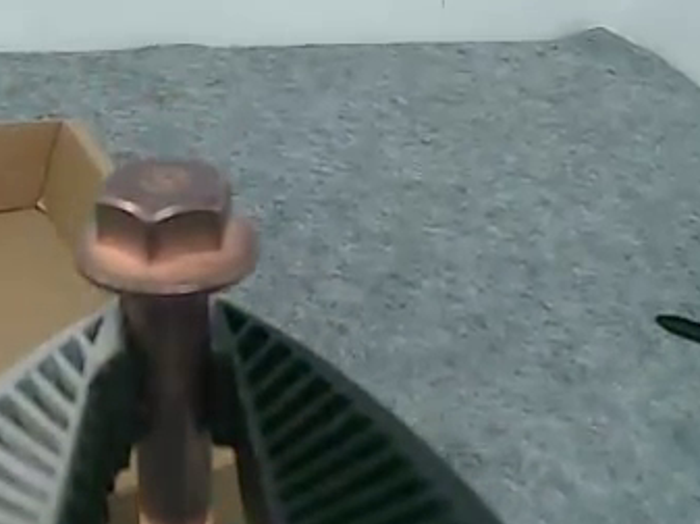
What's the distance from my viewpoint to the copper bolt at (x=171, y=398)? Answer in meters. Answer in JSON.
Answer:
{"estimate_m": 0.12}
Is the surface at (x=214, y=377) set back farther from the camera than the surface at (x=437, y=481)? Answer in JSON.
Answer:
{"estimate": true}
is the surface at (x=501, y=414) more distant from the lens than the surface at (x=300, y=360)
Answer in JSON.
Answer:
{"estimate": true}
